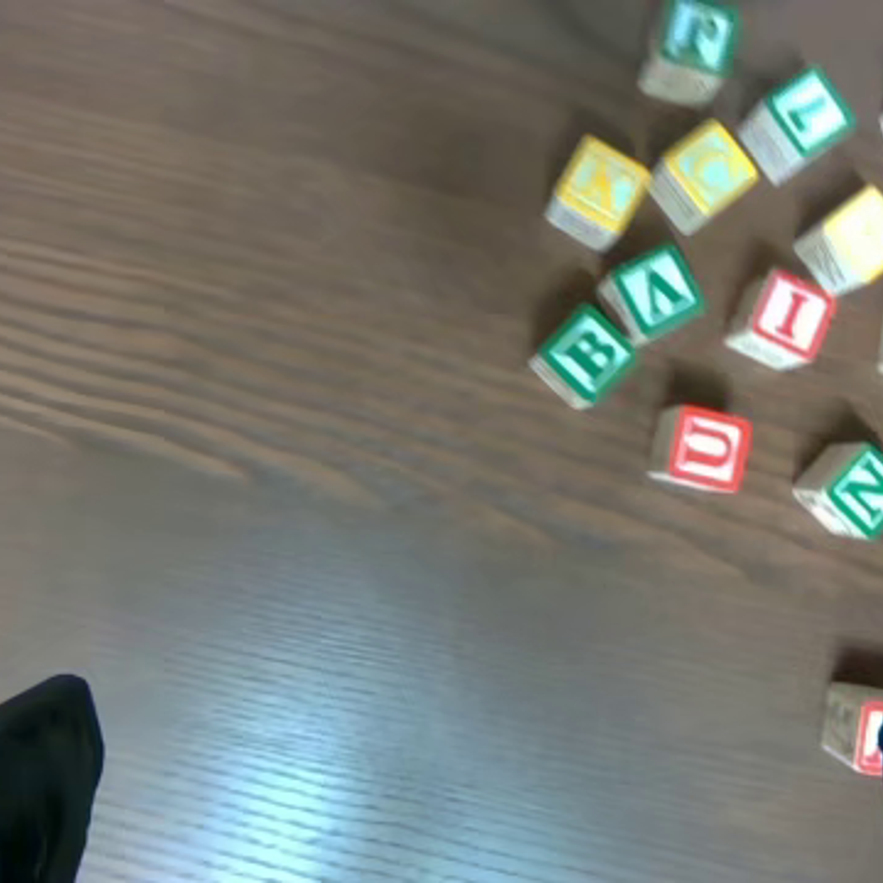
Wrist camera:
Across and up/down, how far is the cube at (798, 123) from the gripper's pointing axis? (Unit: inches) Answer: You'd move 5.2 in to the right and 1.8 in up.
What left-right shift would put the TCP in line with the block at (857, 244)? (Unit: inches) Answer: Approximately 6.2 in to the right.
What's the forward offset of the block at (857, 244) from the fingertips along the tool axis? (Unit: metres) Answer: About 0.266 m.
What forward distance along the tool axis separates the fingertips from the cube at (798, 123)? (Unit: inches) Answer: Still 11.3 in.
